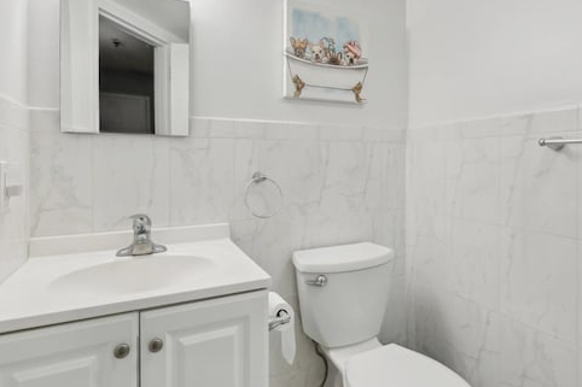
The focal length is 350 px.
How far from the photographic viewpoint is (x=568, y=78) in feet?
3.72

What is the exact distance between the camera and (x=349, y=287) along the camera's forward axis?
4.72 feet

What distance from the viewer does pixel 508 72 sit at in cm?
132

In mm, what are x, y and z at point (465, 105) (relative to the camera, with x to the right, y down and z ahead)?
(767, -388, 1502)

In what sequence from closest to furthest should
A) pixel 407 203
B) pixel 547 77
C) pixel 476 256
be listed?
1. pixel 547 77
2. pixel 476 256
3. pixel 407 203

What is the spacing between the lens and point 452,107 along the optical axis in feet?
5.13

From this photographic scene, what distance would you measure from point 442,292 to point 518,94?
922 mm

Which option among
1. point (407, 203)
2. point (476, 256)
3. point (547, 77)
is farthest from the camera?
point (407, 203)

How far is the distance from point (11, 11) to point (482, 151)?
1.69 m

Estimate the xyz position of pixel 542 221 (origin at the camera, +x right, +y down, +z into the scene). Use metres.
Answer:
(0.89, 0.10, 1.23)

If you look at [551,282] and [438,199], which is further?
[438,199]

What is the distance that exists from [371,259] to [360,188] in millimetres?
387

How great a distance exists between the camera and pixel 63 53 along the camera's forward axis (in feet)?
3.93

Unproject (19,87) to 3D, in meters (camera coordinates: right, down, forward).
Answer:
(-0.84, -0.33, 1.09)

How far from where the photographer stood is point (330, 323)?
4.73 ft

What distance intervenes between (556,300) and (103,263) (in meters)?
1.52

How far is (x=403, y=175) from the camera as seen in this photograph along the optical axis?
1.82 metres

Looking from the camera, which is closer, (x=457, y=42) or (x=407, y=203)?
(x=457, y=42)

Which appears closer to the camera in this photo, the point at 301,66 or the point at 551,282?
the point at 551,282

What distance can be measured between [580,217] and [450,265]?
576mm

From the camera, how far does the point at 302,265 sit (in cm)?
143

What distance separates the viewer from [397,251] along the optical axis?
6.01ft

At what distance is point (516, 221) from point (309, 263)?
0.80 metres
